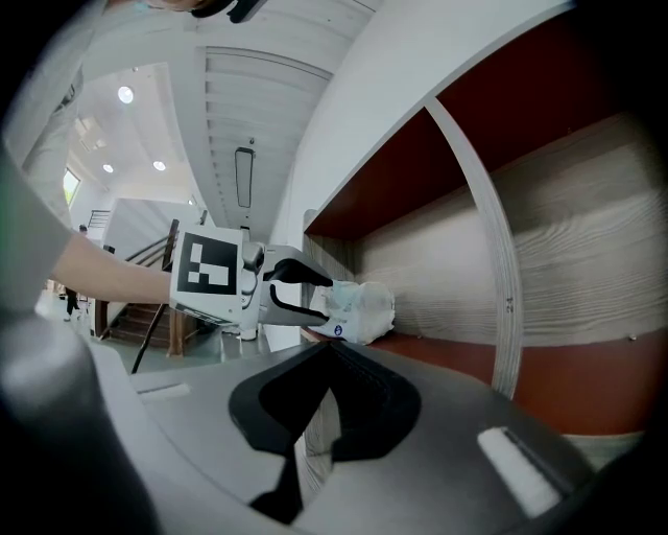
Hey, which is nearer the camera, the spot at (320, 190) or the spot at (450, 269)?
Answer: spot at (450, 269)
The spot at (325, 285) to the pack at (360, 310), how far, in mm? Number only.
Answer: 73
Where along the depth axis is the spot at (253, 253), counting from the camera, in mm? Number only.
Answer: 155
Checking: how far is the spot at (450, 269) from the spot at (265, 280), in mm? Number only.
Answer: 239
How far does the pack at (360, 310) lie from the point of view of this shot, in mm? Number only.
Answer: 195
How far back from the lens is the spot at (265, 280), in mm? Number only.
Answer: 187
What depth does the camera see the spot at (291, 173) at, in mm? Number only.
Answer: 1628
Which has more distance from the camera: the spot at (269, 130) or the spot at (325, 285)?
Answer: spot at (269, 130)
